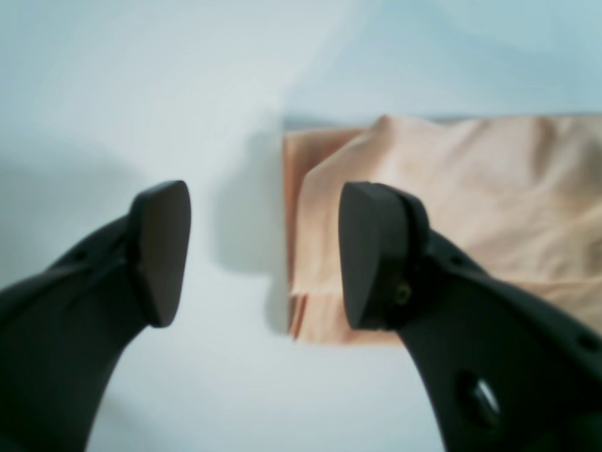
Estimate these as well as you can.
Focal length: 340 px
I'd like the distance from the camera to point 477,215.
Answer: 185 millimetres
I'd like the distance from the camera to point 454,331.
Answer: 74 millimetres
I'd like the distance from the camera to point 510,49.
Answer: 199 millimetres
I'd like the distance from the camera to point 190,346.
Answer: 205 millimetres
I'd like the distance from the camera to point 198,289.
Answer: 204 millimetres
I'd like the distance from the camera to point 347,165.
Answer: 178 millimetres
